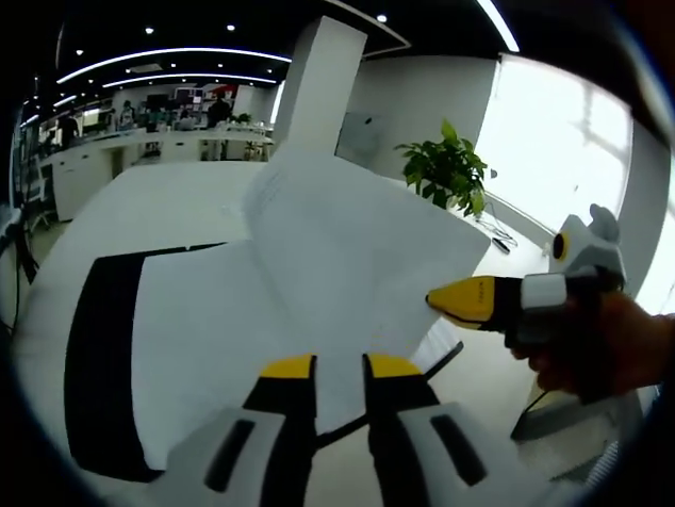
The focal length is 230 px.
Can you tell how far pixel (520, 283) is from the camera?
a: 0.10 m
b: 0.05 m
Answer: a: 0.10 m
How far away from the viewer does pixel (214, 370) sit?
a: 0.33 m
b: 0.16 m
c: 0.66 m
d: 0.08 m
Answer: b: 0.16 m
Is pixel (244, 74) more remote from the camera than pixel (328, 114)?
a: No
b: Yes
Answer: b: Yes
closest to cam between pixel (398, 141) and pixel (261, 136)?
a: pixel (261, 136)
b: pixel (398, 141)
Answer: a: pixel (261, 136)
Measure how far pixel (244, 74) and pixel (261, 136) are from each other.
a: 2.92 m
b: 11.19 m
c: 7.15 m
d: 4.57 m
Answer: d: 4.57 m
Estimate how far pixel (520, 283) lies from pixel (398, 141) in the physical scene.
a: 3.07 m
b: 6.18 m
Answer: a: 3.07 m
